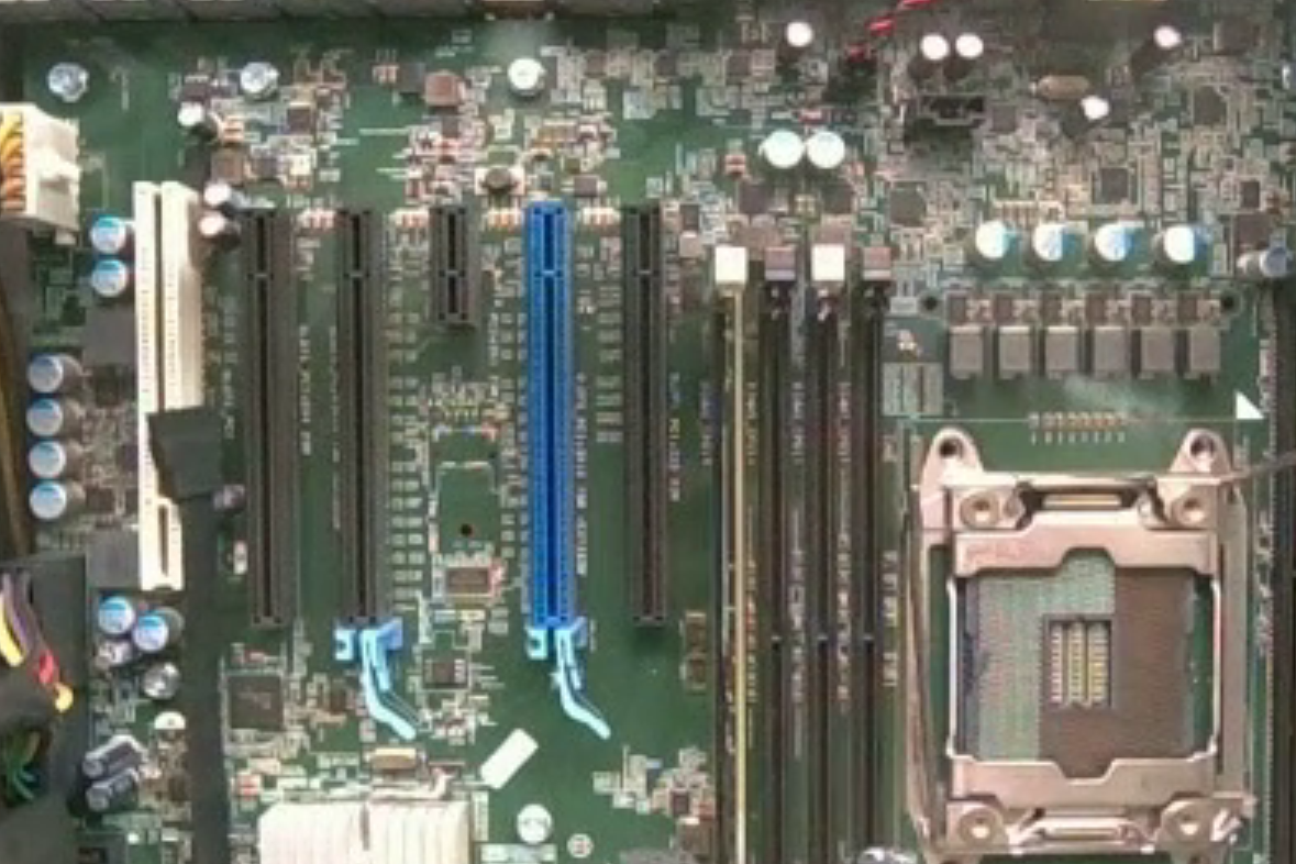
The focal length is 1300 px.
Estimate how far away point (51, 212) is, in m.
0.27
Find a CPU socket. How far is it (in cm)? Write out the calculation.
Position in the image: (1076, 608)
Endpoints: (1078, 476), (1078, 852)
Span in the image = 852 − 476 = 376 px
True span ≈ 8.3 cm
Distance = focal length × true span ÷ span in the image = 1300 × 8.3 ÷ 376 = 28.7 cm
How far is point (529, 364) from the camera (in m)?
0.28
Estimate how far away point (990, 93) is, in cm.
28.6
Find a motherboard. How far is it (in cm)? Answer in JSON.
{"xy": [753, 420], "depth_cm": 28.5}
